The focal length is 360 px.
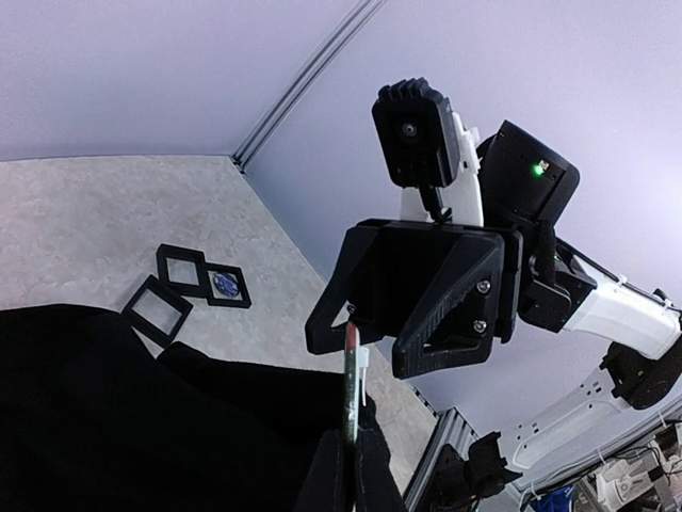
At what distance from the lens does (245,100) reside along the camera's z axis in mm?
685

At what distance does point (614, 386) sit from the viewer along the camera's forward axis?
359 mm

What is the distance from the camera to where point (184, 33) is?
0.453m

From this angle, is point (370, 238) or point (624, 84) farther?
point (624, 84)

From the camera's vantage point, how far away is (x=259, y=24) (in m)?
0.535

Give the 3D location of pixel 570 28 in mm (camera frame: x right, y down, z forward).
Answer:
(410, -398, 492)

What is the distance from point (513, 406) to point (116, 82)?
35.91 inches

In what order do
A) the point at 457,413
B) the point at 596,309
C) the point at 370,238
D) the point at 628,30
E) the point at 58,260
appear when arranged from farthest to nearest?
the point at 457,413 → the point at 628,30 → the point at 58,260 → the point at 596,309 → the point at 370,238

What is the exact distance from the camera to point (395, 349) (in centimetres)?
13.1

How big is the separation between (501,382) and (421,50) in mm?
666

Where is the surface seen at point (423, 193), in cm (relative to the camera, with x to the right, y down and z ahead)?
(4.5, -3.1, 19.5)

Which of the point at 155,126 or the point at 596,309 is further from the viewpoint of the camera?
the point at 155,126

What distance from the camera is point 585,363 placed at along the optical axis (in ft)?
1.925

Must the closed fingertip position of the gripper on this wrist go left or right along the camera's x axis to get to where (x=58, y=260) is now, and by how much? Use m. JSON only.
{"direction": "left", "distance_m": 0.335}

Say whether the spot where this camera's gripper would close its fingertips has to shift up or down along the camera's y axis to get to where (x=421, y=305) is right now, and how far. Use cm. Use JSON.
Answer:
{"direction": "up", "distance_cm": 3.2}

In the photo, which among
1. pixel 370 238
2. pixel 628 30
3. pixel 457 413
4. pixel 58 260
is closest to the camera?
pixel 370 238

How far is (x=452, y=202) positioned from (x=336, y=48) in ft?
2.091

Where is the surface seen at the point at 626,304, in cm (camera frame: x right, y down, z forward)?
(26.0, 4.7, 26.9)

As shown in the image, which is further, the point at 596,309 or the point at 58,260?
the point at 58,260

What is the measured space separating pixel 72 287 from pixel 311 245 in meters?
0.511

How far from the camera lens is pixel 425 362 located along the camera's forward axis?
14.2cm

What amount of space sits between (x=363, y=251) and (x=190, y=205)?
1.618 ft

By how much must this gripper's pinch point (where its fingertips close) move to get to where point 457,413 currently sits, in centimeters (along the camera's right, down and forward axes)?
(25.1, 29.0, 62.9)

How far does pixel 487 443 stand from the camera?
482mm

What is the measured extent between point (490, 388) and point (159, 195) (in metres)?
0.716

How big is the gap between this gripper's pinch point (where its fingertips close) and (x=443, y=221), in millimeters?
138

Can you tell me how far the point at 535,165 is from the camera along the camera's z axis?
0.222 meters
